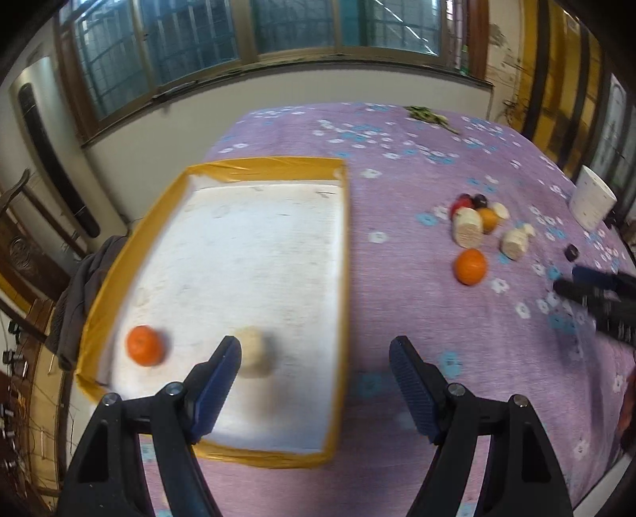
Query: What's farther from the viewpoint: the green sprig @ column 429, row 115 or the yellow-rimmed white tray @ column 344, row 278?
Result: Between the green sprig @ column 429, row 115 and the yellow-rimmed white tray @ column 344, row 278, the greater distance from the camera belongs to the green sprig.
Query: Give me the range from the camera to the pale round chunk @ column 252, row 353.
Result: The range from the camera to the pale round chunk @ column 252, row 353 is 0.150 meters.
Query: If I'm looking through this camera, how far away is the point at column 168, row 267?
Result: In this image, the depth of the point at column 168, row 267 is roughly 0.238 meters.
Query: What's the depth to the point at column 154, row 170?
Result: The distance from the camera to the point at column 154, row 170 is 1.286 meters.
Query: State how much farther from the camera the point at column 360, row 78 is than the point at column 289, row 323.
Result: The additional distance from the camera to the point at column 360, row 78, beyond the point at column 289, row 323, is 0.729 meters.
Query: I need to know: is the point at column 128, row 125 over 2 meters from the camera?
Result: No.
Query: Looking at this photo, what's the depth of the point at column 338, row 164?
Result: The distance from the camera to the point at column 338, row 164 is 0.283 meters.
